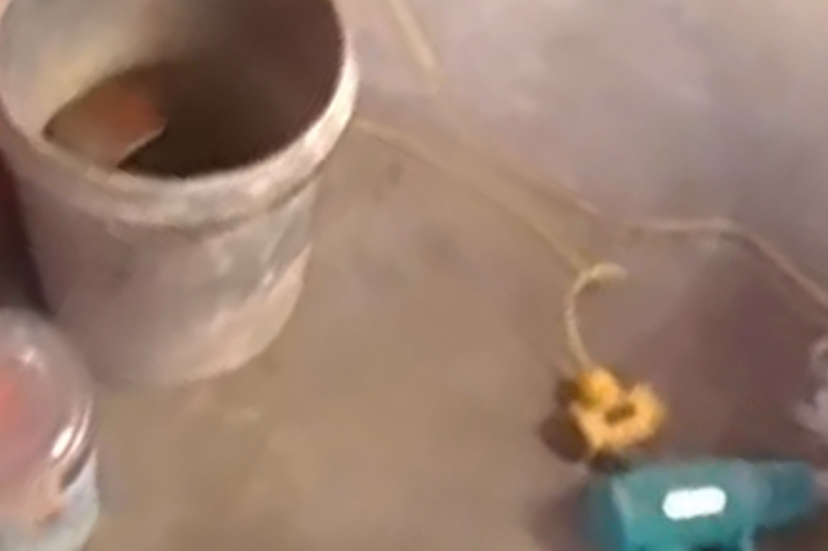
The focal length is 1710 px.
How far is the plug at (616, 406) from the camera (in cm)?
162.0
